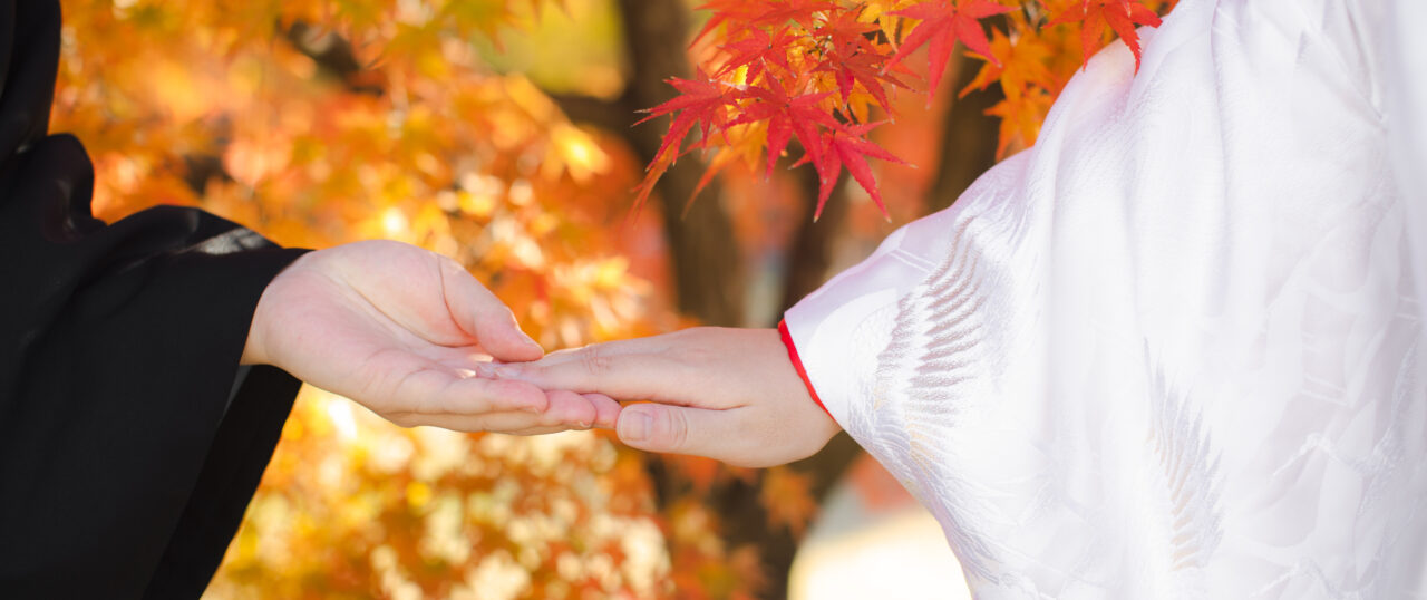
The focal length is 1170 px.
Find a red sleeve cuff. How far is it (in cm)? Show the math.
Position in the image: (799, 365)
Opposite edges: (778, 321), (832, 418)
Size in pixels = √((832 − 778)² + (418 − 321)²) = 111 px
Actual size ≈ 5.2 cm
Depth = focal length × actual size / size in pixels = 1170 × 5.2 / 111 = 54.8 cm
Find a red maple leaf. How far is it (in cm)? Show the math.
Position in the image: (689, 113)
Opposite edges: (633, 203), (714, 80)
Size in pixels = √((714 − 633)² + (203 − 80)²) = 147 px
Actual size ≈ 6.6 cm
Depth = focal length × actual size / size in pixels = 1170 × 6.6 / 147 = 52.5 cm
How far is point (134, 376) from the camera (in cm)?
52.8
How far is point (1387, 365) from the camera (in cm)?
46.6
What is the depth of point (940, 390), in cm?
49.7
